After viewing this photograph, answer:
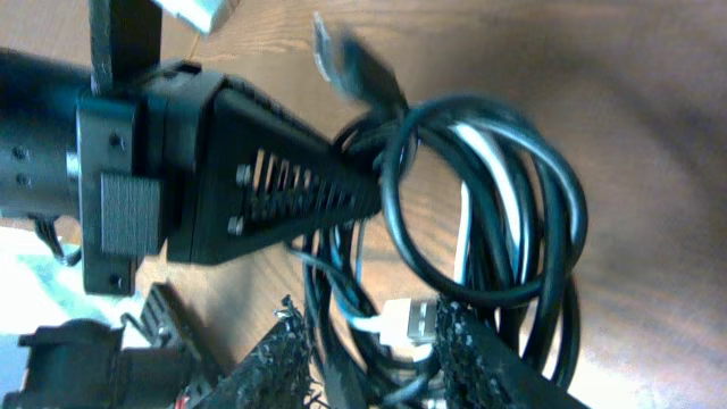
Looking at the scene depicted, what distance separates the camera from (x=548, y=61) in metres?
0.240

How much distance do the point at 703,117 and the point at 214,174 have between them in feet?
0.739

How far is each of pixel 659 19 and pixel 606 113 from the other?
57mm

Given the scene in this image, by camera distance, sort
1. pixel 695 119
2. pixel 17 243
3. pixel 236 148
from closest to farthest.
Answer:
1. pixel 236 148
2. pixel 695 119
3. pixel 17 243

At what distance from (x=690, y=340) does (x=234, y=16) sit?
2.596 feet

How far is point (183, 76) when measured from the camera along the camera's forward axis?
14.0 centimetres

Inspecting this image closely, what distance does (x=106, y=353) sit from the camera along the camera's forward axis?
33.6 cm

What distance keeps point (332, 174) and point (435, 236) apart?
0.135 meters

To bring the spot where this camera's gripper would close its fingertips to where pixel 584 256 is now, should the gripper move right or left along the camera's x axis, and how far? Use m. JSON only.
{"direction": "right", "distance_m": 0.120}

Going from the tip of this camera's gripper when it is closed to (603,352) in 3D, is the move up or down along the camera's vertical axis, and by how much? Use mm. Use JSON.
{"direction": "down", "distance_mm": 39}

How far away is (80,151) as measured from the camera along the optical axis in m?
0.096

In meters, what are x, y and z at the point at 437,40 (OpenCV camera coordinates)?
(0.066, -0.139, 0.314)

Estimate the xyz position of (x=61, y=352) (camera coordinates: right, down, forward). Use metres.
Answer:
(-0.255, 0.128, 0.312)

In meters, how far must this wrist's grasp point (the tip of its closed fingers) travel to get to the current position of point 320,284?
0.073

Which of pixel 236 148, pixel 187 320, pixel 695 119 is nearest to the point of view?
pixel 236 148

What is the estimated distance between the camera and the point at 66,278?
2.596 ft

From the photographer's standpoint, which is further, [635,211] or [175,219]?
[635,211]

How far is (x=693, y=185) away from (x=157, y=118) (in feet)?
0.746

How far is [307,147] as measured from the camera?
0.468ft

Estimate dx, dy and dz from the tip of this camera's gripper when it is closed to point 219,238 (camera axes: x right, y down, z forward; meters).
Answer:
(-0.053, -0.022, 0.044)

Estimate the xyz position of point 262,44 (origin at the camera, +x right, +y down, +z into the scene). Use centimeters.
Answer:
(-15.2, -24.8, 57.5)

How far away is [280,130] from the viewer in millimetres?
136

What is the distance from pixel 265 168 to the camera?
138 mm

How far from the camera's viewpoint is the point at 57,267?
0.780 m

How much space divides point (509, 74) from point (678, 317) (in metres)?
0.174

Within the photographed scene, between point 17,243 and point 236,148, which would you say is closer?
point 236,148

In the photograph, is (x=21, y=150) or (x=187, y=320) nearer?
(x=21, y=150)
